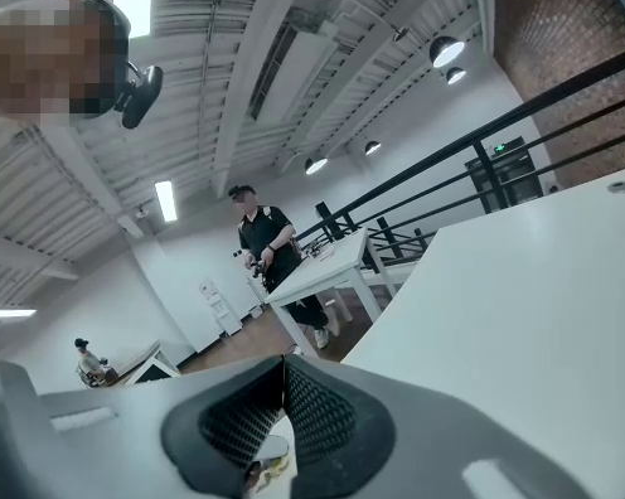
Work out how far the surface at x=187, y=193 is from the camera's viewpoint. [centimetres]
322.5 centimetres from the camera.

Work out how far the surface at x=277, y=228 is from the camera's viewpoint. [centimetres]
149.2 centimetres from the camera.

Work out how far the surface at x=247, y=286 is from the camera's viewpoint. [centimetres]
365.0 centimetres from the camera.

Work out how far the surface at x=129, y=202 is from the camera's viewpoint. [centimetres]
215.0 centimetres from the camera.

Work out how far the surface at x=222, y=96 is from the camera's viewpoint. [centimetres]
183.3 centimetres from the camera.

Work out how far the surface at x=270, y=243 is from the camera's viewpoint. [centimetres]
148.5 centimetres from the camera.

